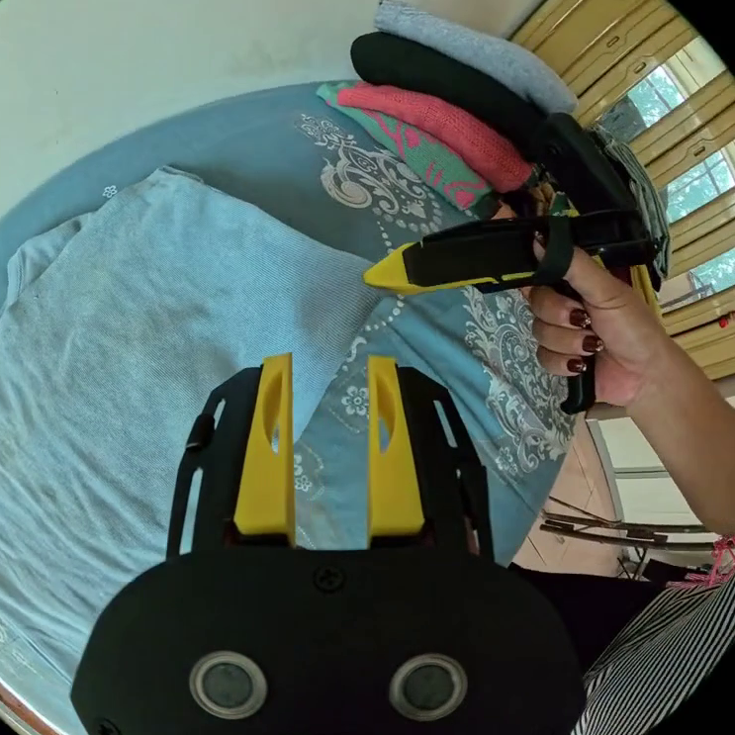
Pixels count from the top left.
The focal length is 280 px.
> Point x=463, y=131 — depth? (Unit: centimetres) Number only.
45.9
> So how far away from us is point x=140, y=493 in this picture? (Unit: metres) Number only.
0.242
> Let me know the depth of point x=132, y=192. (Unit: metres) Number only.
0.288
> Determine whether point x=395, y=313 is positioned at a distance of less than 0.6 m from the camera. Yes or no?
Yes.
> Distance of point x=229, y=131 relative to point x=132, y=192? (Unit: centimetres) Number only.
26.8
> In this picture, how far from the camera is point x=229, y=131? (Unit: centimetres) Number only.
41.0
